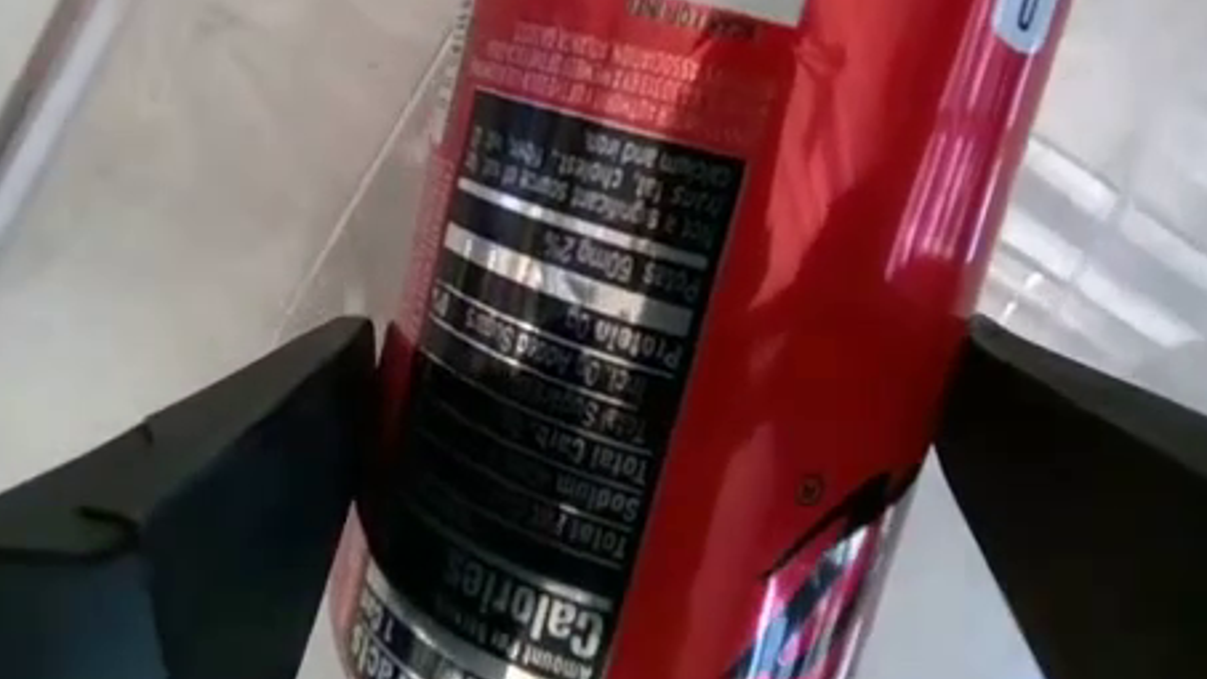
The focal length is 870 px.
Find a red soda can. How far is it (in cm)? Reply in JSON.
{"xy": [715, 195], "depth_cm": 8.1}
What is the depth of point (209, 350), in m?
0.153
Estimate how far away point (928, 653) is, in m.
0.159
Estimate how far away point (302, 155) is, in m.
0.148
